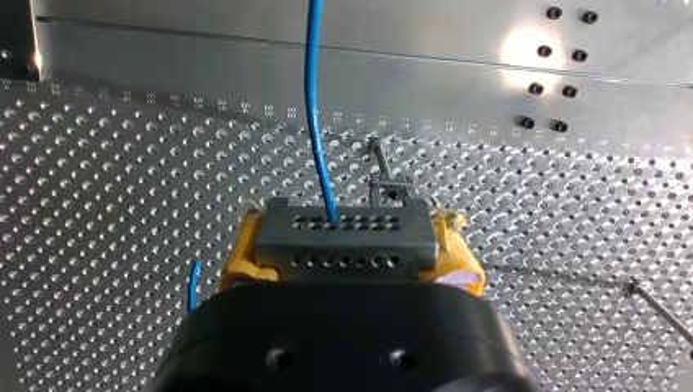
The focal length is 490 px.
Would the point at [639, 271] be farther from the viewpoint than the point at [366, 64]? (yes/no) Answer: Yes.
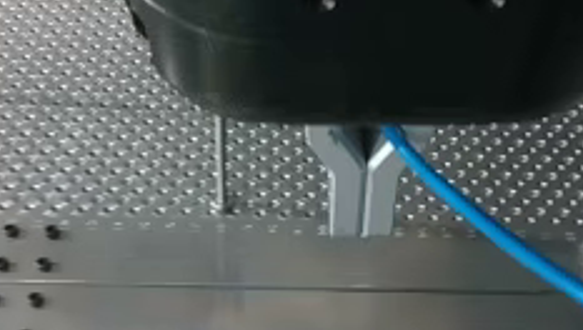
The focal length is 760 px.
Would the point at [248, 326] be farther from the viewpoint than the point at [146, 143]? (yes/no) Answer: No.
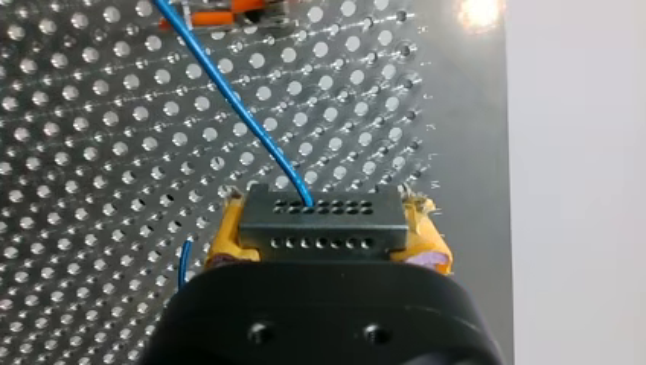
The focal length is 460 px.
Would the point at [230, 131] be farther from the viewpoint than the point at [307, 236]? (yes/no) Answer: Yes.
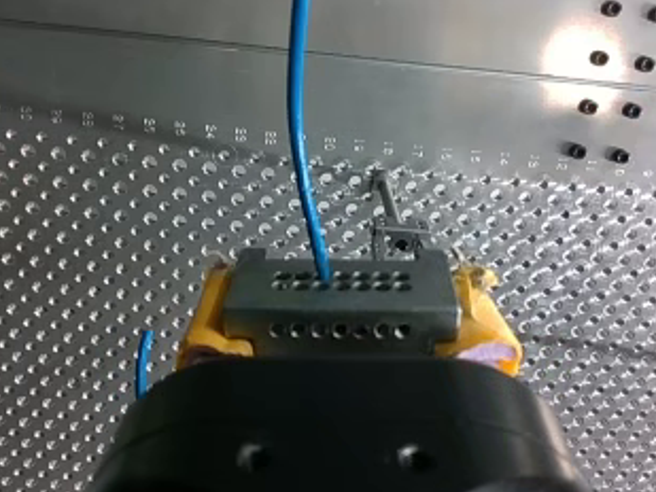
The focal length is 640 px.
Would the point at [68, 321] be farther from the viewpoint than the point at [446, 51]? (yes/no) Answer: Yes.
